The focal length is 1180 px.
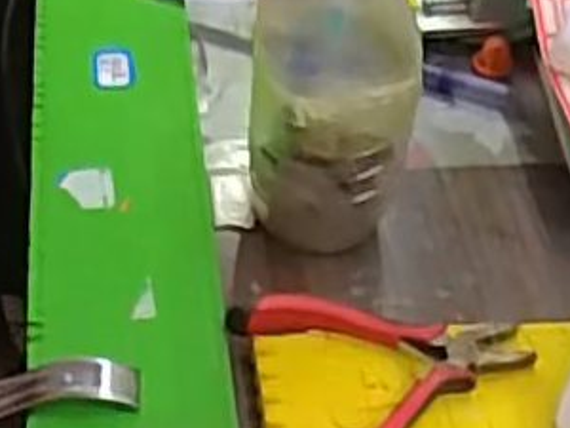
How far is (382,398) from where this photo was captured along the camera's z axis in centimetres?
47.3

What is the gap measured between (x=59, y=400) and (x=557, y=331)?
0.672ft

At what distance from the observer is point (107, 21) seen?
634 millimetres

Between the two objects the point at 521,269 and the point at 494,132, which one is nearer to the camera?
the point at 521,269

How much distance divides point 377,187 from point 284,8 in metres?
0.09

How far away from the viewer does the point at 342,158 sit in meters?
0.50

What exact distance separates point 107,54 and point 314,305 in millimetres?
197

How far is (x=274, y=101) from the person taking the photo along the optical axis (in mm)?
484

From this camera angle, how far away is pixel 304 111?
47.2cm

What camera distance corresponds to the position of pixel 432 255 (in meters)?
0.55

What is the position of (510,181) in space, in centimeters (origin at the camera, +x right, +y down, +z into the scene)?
(10.7, -1.6, 58.3)

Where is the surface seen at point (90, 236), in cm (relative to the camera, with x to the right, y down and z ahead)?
(-8.9, 1.1, 53.3)

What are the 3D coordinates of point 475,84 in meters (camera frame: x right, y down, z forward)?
(0.098, -0.067, 0.626)

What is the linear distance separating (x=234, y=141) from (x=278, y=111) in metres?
0.11

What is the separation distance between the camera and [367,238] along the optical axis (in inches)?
21.41

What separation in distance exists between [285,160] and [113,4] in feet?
0.65

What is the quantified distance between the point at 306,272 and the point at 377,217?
40mm

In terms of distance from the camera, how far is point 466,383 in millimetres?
472

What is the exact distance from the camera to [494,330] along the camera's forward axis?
49.4 centimetres
